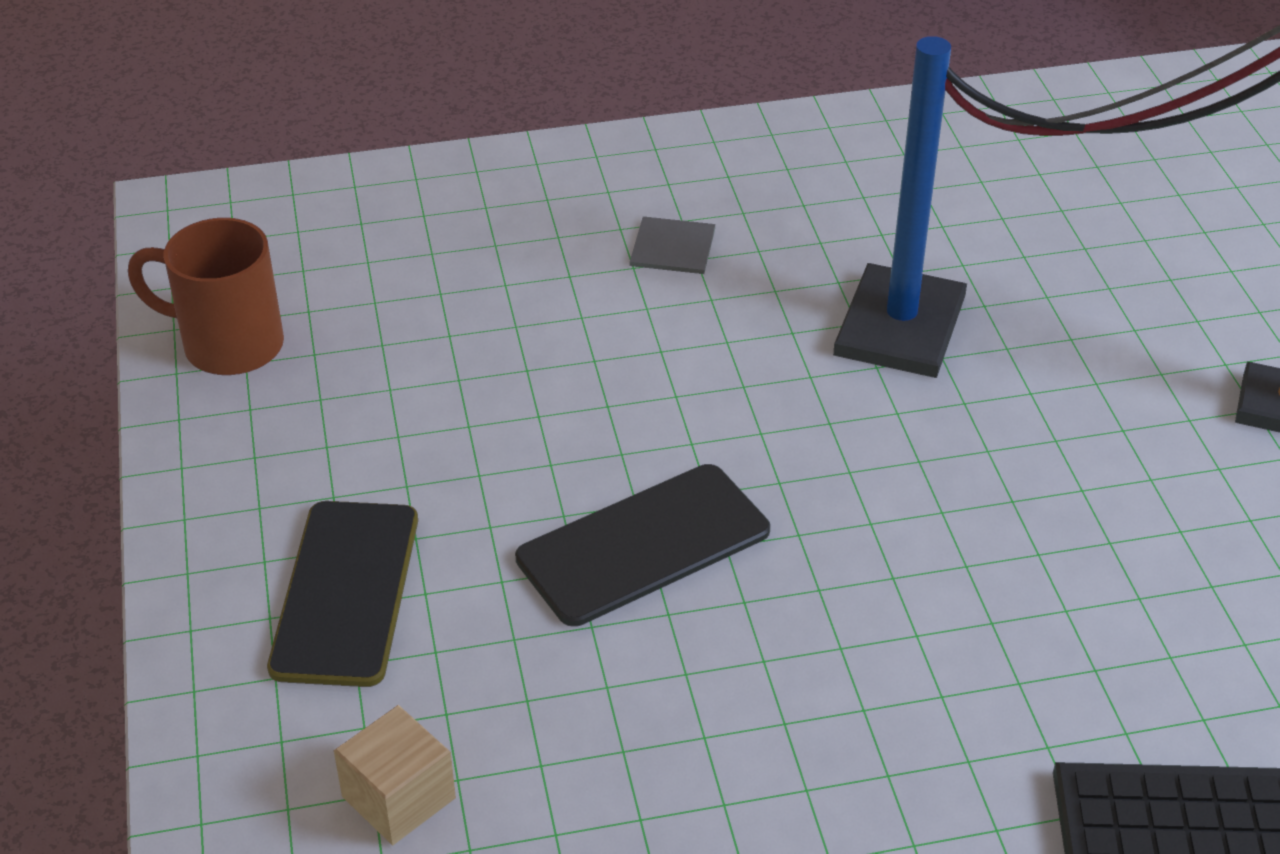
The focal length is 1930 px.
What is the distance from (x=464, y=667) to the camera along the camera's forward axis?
1.150 m

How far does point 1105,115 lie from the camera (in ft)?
5.139

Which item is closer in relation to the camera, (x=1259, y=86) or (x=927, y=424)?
(x=1259, y=86)

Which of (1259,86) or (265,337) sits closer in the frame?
(1259,86)

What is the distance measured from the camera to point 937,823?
3.508 feet

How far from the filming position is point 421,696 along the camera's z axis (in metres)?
1.134

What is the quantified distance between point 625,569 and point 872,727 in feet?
0.606

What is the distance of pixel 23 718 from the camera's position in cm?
188.6

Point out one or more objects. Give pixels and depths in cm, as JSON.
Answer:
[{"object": "tile", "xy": [672, 245], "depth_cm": 143.7}, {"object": "block", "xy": [395, 774], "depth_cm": 103.9}]

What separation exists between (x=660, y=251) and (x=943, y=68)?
294 mm

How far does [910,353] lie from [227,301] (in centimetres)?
46.6

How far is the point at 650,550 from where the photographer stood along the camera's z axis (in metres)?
1.208

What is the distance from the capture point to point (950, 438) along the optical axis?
1.292 metres

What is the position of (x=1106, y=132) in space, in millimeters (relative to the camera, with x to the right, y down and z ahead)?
(293, -185, 1212)

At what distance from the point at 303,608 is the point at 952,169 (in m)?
0.644

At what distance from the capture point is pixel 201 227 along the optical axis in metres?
1.330

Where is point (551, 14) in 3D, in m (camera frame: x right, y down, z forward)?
(-0.129, -0.603, 2.820)
